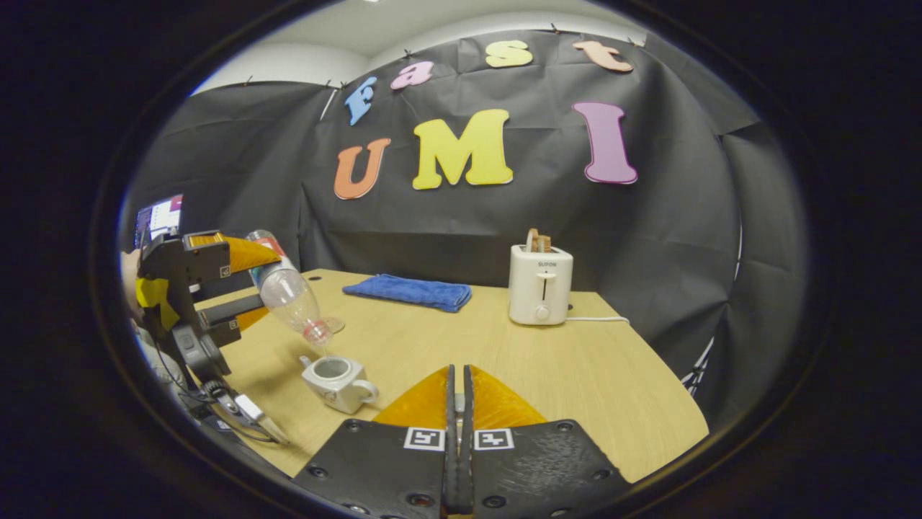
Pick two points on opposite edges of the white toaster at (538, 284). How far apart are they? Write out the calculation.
True size: about 12.5 cm
Edges: (508, 283), (570, 287)
Apparent size = sqrt((570 - 508)^2 + (287 - 283)^2) = 62 px
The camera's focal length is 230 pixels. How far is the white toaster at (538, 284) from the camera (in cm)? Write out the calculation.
Depth = focal length * true size / apparent size = 230 * 12.5 / 62 = 46.4 cm
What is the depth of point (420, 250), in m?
0.789
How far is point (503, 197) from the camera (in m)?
0.644
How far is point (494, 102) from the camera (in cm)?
59.3
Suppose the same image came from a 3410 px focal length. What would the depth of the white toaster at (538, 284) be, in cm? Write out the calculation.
Depth = focal length * true size / apparent size = 3410 * 12.5 / 62 = 687.5 cm
